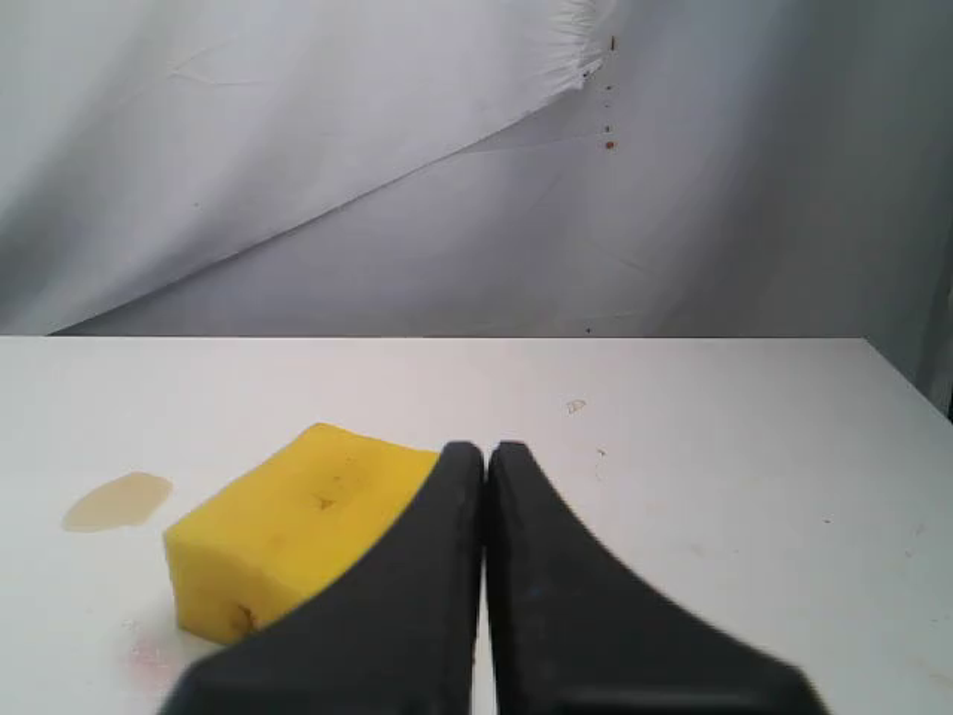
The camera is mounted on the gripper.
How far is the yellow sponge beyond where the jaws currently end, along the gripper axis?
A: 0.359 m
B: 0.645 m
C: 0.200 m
C: 0.200 m
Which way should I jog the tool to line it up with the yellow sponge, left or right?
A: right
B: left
B: left
